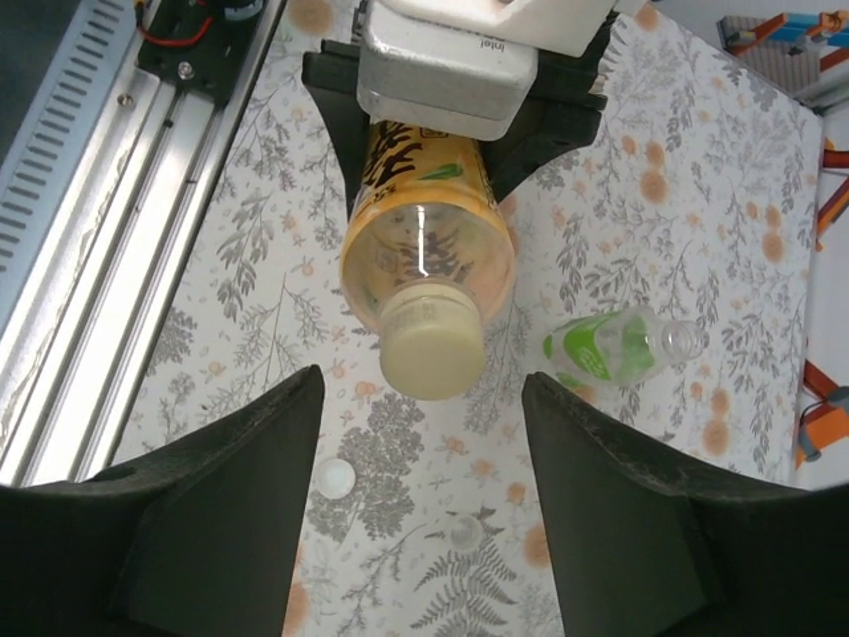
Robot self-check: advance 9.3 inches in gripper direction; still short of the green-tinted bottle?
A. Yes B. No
B. No

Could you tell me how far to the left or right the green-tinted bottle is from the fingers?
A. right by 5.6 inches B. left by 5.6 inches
A. right by 5.6 inches

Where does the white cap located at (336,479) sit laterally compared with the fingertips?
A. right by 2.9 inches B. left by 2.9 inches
B. left by 2.9 inches

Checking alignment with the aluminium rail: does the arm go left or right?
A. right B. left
B. left

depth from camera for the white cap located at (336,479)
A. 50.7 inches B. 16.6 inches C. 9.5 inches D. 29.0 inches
B. 16.6 inches

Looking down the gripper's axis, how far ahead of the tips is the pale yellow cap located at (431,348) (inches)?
0.3 inches

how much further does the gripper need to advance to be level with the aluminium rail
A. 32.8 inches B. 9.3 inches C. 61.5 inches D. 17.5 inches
B. 9.3 inches

